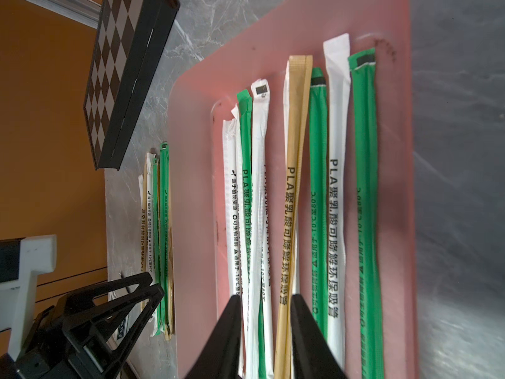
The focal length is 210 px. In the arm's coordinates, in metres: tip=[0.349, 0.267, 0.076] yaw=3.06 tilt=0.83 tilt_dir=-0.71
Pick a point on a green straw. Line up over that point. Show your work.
Green straw: at (361, 61)
Spot straight below the gripper: (321, 271)
Offset right in the image ≈ 0.021 m
Offset up in the image ≈ 0.116 m
Image right, in the arm's axes = (cos(yaw), sin(yaw)) = (cos(3.06), sin(3.06)) = (-0.997, 0.082)
Image up, in the arm's axes = (-sin(yaw), cos(yaw)) = (-0.082, -0.997)
Move = offset right · image right + offset up · image up = 0.021 · (-0.997, 0.082) + 0.116 · (-0.082, -0.997) = (-0.030, -0.114) m
New position = tip + move = (0.349, 0.267) + (-0.030, -0.114) = (0.319, 0.153) m
Length of the move = √((-0.030)² + (-0.114)²) = 0.118 m
Lined up already (within 0.02 m)? 0.118 ≥ 0.02, so no
